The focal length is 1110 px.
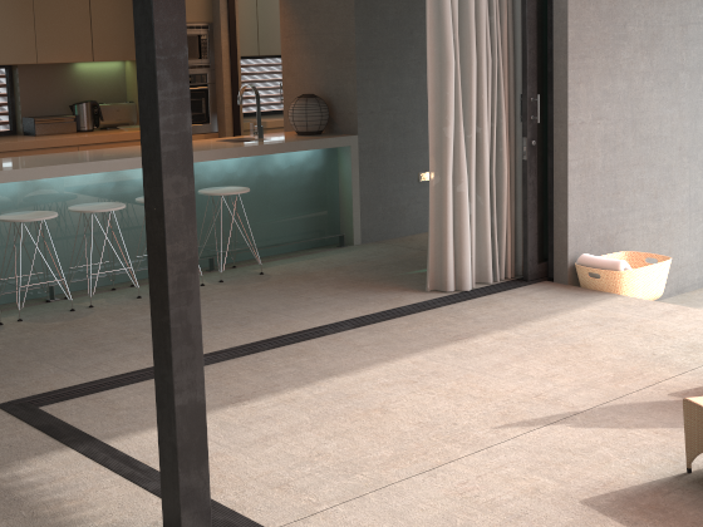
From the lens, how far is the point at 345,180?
904cm

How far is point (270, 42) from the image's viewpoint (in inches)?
434

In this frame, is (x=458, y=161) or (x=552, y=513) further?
(x=458, y=161)

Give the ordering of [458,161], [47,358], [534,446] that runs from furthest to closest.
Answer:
[458,161] > [47,358] > [534,446]

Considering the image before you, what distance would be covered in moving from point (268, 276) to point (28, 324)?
71.3 inches

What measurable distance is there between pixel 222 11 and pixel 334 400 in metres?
5.86

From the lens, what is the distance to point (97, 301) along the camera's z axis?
7390 millimetres

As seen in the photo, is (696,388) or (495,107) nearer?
(696,388)

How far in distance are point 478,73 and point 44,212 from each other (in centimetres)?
296

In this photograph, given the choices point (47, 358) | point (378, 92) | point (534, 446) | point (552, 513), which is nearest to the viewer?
point (552, 513)

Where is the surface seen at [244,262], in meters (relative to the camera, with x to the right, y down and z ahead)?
(-0.82, -0.01, 8.52)

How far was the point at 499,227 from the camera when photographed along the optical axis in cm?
758

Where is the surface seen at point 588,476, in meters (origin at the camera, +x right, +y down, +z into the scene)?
(0.91, 0.82, 4.30)

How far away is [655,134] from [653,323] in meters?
2.01

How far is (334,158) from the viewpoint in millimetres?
9052

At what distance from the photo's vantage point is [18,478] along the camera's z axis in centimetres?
443

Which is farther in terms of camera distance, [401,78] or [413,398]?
[401,78]

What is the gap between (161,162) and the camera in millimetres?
3549

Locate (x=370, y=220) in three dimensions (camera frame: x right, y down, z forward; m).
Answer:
(0.16, -0.36, 9.18)

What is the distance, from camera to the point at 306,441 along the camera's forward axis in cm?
478

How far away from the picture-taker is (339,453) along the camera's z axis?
15.2 ft

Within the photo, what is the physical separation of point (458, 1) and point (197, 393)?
4.19 meters

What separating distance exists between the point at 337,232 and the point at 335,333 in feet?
9.08
